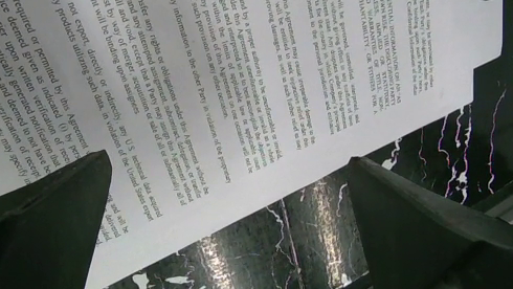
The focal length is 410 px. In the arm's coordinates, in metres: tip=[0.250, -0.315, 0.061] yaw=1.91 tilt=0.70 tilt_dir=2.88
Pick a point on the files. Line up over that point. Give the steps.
Files: pixel (161, 15)
Where the gripper would land: (188, 125)
Gap right in the picture ~ -0.011 m
Gap up in the picture ~ 0.050 m
Picture right, in the arm's axes = (cos(yaw), sin(yaw)) = (cos(1.91), sin(1.91)) = (-0.333, 0.943)
Picture up, in the arm's axes = (-sin(yaw), cos(yaw)) = (-0.943, -0.333)
Move = gap right * picture right + gap up * picture up = -0.011 * (-0.333, 0.943) + 0.050 * (-0.943, -0.333) = (-0.043, -0.027) m
Goal = tip + move = (0.250, -0.315) + (-0.043, -0.027) = (0.207, -0.342) m
Length of the move = sqrt((-0.043)**2 + (-0.027)**2) = 0.051 m
Already lined up (within 0.02 m)? 0.051 >= 0.02, so no
